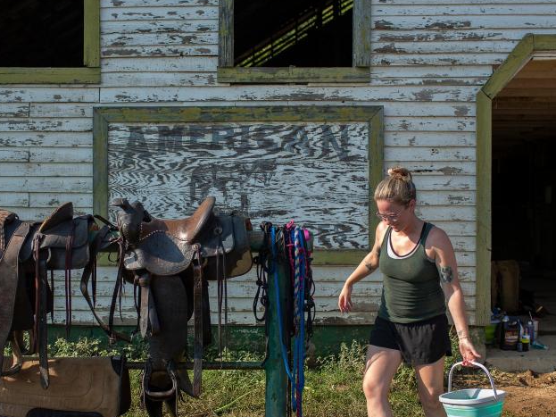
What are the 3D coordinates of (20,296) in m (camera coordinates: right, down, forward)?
(-1.29, 0.44, 3.37)

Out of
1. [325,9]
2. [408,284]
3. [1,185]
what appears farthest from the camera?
[325,9]

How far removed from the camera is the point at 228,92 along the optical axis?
650cm

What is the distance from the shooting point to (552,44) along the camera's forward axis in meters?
6.56

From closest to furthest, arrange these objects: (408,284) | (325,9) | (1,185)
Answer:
(408,284) → (1,185) → (325,9)

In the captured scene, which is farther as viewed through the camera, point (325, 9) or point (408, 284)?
point (325, 9)

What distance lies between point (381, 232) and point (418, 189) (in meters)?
2.85

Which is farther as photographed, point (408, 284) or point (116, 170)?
point (116, 170)

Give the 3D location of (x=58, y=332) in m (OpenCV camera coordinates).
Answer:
(-2.12, 1.20, 6.47)

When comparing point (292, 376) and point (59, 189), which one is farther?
point (59, 189)

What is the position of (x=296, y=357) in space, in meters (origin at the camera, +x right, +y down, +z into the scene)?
(0.10, 0.81, 3.72)

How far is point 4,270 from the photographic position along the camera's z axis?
333 cm

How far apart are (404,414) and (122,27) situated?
430 centimetres

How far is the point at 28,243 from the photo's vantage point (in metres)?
3.43

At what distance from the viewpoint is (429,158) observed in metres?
6.54

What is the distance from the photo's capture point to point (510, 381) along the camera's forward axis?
20.7 feet

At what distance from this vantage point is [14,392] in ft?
11.6

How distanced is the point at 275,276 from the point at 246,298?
115 inches

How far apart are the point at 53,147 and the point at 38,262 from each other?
10.9ft

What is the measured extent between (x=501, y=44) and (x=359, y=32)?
1.33m

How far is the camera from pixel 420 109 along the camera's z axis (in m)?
6.54

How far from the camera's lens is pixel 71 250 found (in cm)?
342

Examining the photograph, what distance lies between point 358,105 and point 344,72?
33 cm
